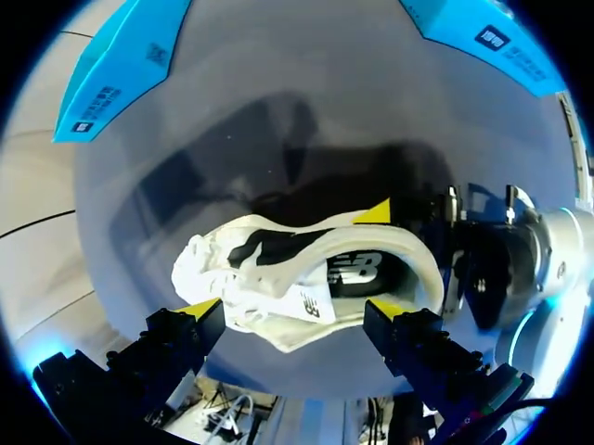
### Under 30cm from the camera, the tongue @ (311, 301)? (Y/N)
Y.

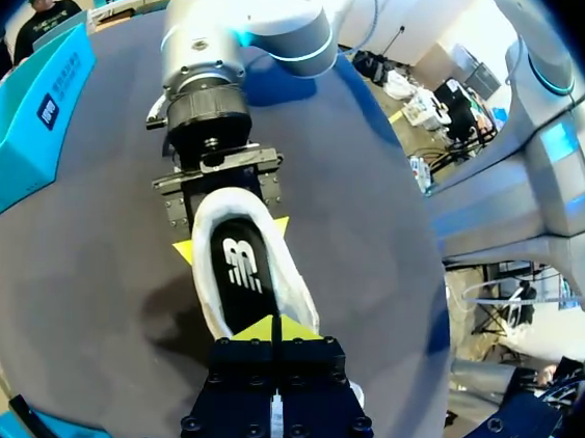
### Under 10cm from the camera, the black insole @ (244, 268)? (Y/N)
N.

